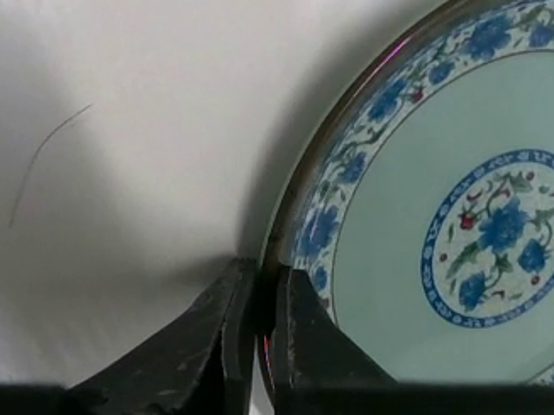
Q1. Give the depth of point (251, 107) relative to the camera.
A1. 13.6 cm

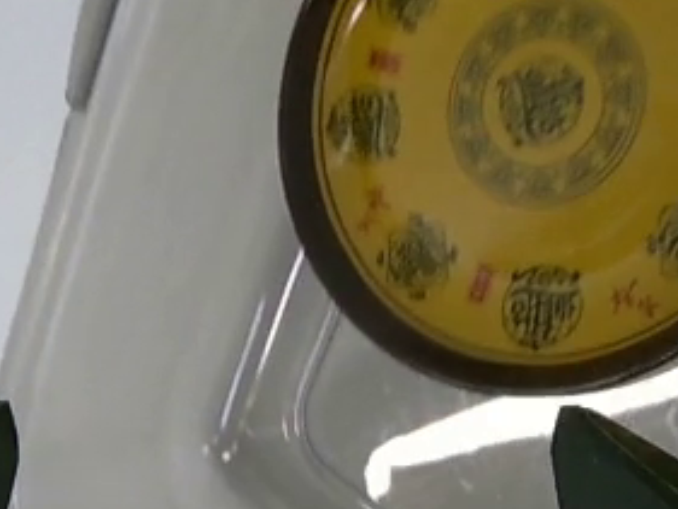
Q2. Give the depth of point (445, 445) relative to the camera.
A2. 32.7 cm

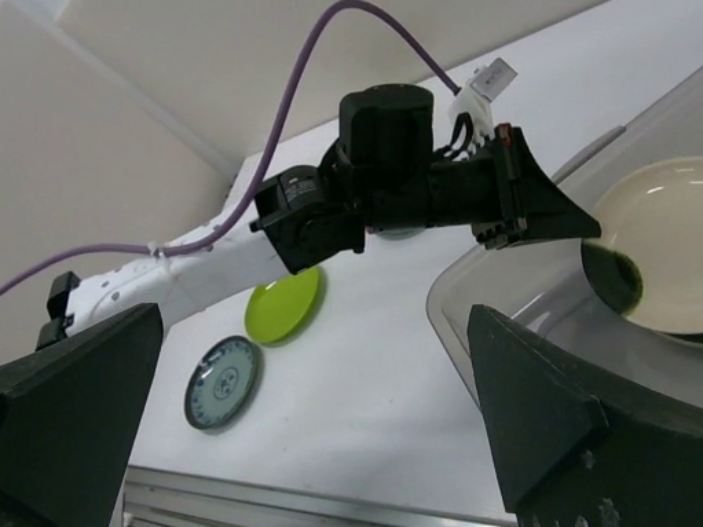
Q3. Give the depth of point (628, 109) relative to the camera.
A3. 63.7 cm

